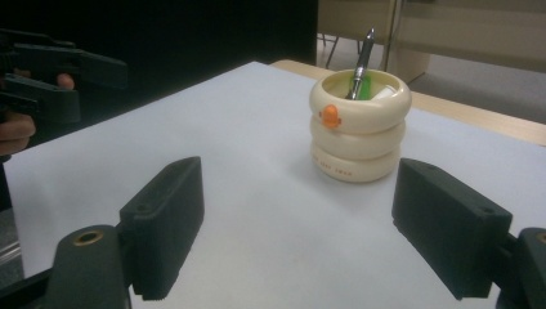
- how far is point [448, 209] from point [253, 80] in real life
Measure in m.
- About 0.536 m.
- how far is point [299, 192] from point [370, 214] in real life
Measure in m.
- About 0.078 m.
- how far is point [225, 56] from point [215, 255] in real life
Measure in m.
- About 0.936 m.
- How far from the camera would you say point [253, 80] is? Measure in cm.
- About 57.7 cm.
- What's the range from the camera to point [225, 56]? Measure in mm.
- About 1059 mm.
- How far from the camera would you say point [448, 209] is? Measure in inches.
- About 2.9 in.
